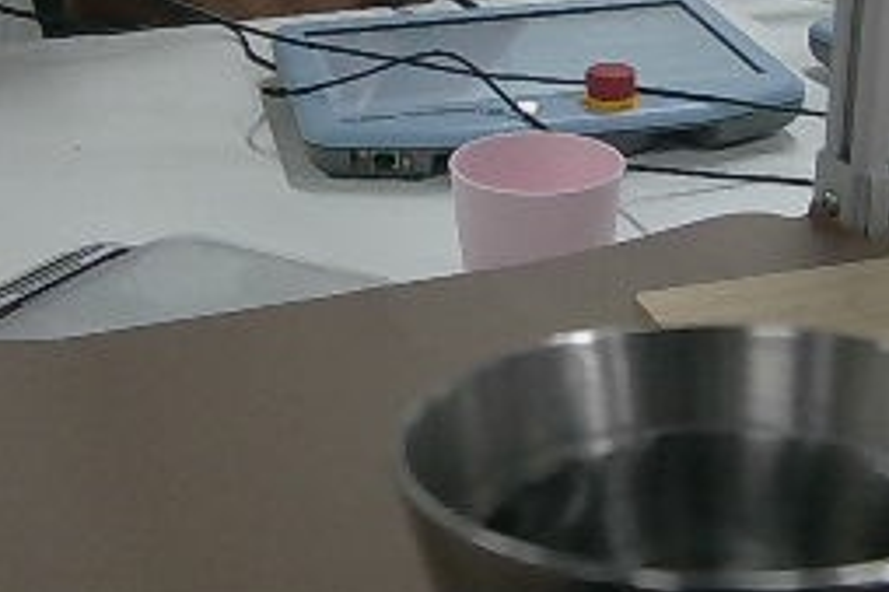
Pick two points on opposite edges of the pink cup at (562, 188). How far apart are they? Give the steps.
Real size ≈ 6.9 cm
Endpoints: (457, 206), (619, 179)
Apparent size = √((619 − 457)² + (206 − 179)²) = 164 px
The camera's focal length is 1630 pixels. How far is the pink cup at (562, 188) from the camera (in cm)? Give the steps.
Depth = focal length × real size / apparent size = 1630 × 6.9 / 164 = 68.6 cm
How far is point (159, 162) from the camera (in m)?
0.92
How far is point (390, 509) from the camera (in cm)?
41.1
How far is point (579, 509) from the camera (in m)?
0.13
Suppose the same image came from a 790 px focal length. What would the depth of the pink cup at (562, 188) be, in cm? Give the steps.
Depth = focal length × real size / apparent size = 790 × 6.9 / 164 = 33.2 cm
